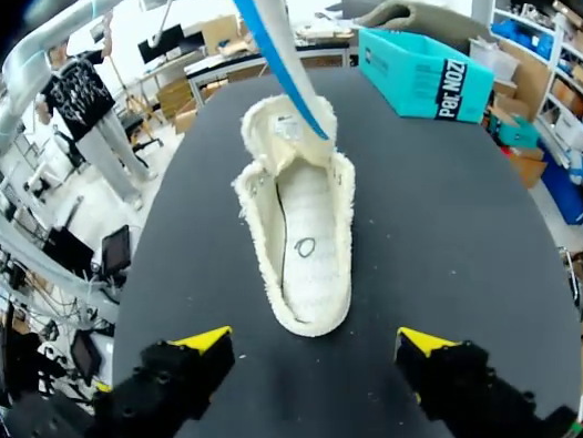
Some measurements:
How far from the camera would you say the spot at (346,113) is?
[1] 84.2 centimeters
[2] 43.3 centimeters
2
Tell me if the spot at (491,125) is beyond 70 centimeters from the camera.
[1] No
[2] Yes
2
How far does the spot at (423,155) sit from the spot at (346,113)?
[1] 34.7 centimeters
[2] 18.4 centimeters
2
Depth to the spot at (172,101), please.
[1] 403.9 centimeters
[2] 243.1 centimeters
2
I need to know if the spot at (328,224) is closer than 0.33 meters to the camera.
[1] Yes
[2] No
1
